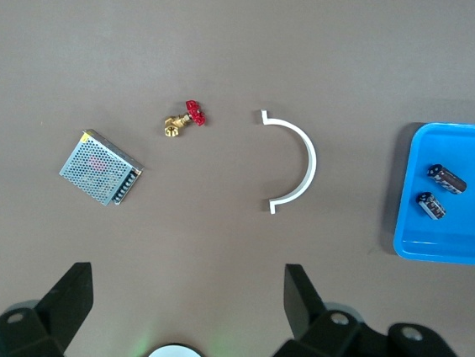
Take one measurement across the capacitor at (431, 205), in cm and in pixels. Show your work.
True size ~ 5.5 cm
Edge pixels: (421, 193), (441, 217)
Size in pixels = sqrt((441 - 421)**2 + (217 - 193)**2) = 31 px
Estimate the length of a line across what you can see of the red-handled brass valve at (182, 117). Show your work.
True size ~ 7.3 cm
Edge pixels: (165, 125), (201, 110)
Size in pixels = sqrt((201 - 165)**2 + (125 - 110)**2) = 39 px
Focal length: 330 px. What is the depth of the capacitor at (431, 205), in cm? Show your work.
Distance = focal length * true size / size in pixels = 330 * 5.5 / 31 = 58.5 cm
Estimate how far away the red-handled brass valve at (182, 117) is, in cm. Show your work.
Distance = focal length * true size / size in pixels = 330 * 7.3 / 39 = 61.8 cm
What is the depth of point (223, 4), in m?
0.583
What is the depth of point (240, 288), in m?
0.687
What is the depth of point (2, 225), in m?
0.689
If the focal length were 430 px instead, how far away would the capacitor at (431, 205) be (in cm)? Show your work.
Distance = focal length * true size / size in pixels = 430 * 5.5 / 31 = 76.3 cm
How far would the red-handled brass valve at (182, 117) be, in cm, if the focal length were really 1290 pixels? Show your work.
Distance = focal length * true size / size in pixels = 1290 * 7.3 / 39 = 241.5 cm
